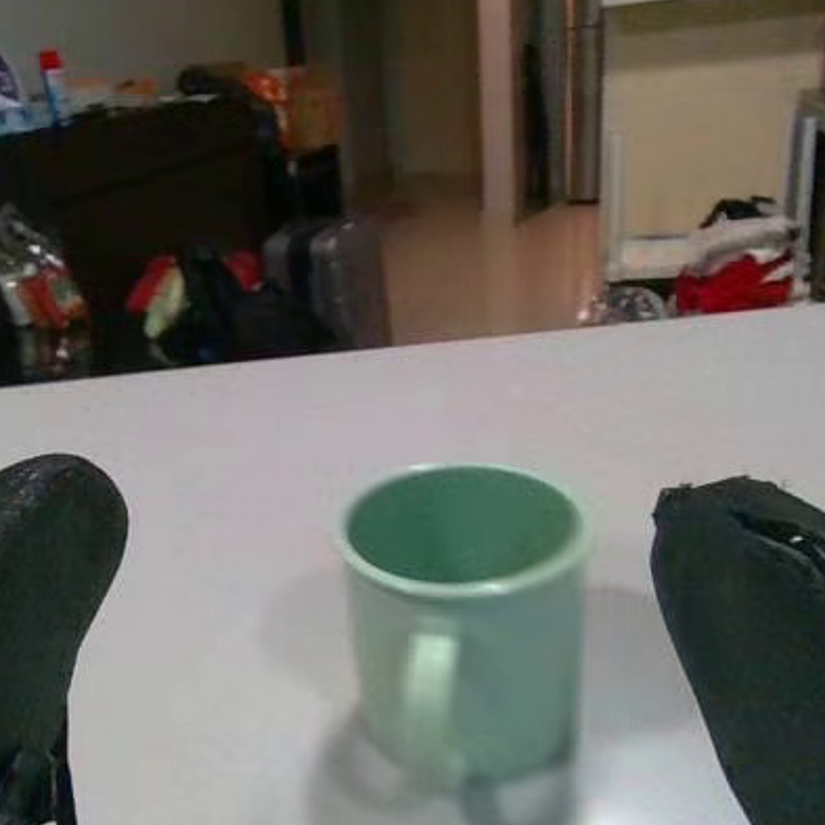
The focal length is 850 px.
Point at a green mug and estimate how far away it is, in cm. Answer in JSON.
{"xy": [463, 614], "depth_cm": 23.9}
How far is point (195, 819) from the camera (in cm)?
27.9
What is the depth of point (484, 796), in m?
0.273
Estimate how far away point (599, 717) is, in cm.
29.6
